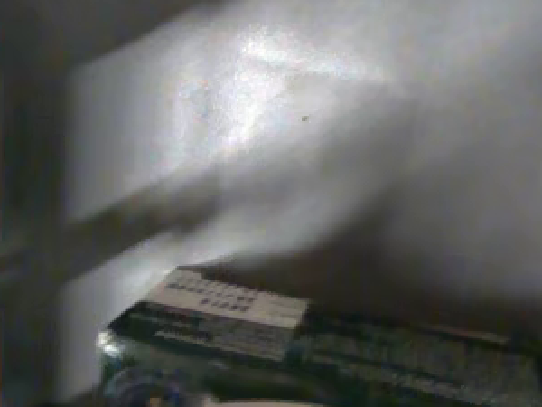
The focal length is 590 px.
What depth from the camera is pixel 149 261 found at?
0.102 meters

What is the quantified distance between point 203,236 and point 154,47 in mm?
30

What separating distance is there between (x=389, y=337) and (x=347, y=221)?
19 millimetres

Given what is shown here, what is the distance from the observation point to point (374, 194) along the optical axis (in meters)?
0.088

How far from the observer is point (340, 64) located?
0.278 feet

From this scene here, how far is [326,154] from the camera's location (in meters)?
0.088

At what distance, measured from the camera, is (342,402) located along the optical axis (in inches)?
2.89

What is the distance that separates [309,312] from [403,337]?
15 millimetres

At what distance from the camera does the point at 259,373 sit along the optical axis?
76 mm

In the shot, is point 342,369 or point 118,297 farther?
point 118,297

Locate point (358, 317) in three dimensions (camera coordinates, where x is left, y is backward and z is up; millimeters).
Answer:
(-14, -93, -18)

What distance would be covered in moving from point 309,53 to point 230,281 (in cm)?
3.9

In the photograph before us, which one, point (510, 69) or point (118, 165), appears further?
point (118, 165)

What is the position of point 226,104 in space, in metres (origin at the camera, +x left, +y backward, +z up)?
(0.006, -0.091, 0.015)

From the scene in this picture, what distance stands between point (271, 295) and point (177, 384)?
0.024 meters

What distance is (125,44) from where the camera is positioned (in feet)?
0.306

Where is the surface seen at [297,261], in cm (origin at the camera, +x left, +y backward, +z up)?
(-0.4, -9.5, -0.9)

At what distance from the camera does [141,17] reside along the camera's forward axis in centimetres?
9.2

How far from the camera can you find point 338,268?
0.307 ft
